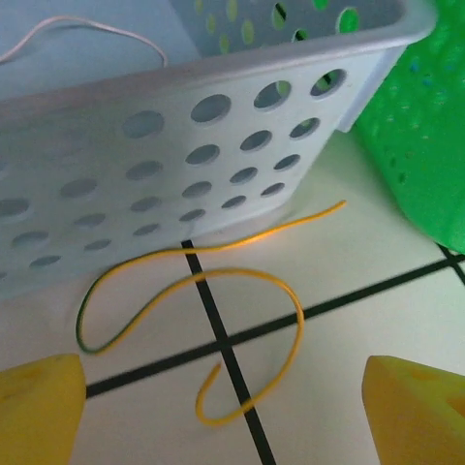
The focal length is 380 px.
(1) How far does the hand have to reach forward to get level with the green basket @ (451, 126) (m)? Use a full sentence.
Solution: In the pointing direction, the distance still to close between the jaws and the green basket @ (451, 126) is 0.048 m.
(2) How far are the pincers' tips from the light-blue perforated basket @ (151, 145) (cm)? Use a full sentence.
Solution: Measured at the fingertips, my distance to the light-blue perforated basket @ (151, 145) is 5.7 cm.
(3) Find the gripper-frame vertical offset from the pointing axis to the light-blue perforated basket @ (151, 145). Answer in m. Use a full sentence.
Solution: For the arm to point straight at the light-blue perforated basket @ (151, 145), its up/down shift in the end effector's frame is 0.053 m up.
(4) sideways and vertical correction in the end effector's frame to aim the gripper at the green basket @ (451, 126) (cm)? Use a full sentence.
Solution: The alignment correction needed for the green basket @ (451, 126) in the tool frame is 6.9 cm right and 5.1 cm up.
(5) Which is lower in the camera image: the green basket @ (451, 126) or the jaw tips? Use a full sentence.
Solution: The jaw tips are lower in the camera image.
